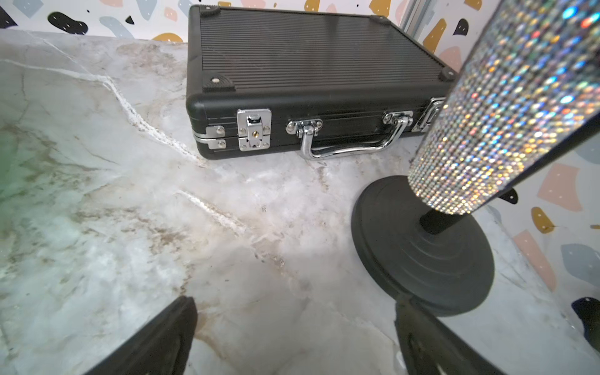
Aligning the fingers with the black case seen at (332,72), as seen in the wrist camera, takes a vertical move of 9 centimetres up.
To grasp the black case, the jaws have to slide right.
Ignoring sideways offset, the black case is ahead of the fingertips along the gripper's pointing direction by 17 centimetres.
